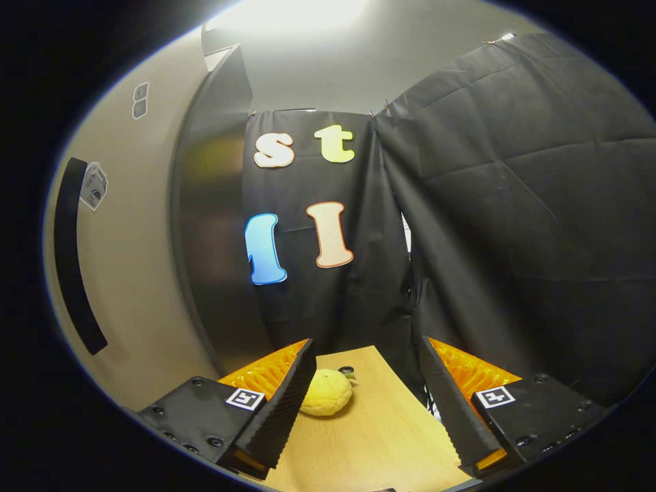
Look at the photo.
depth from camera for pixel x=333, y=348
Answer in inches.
34.1 inches

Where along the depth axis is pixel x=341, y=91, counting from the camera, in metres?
1.041 metres

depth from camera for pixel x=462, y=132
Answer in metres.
0.507 metres

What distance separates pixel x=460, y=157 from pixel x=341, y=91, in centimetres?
99.3 centimetres

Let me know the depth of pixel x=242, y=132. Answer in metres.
0.503 metres

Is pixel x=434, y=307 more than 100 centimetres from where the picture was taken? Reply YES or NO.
NO

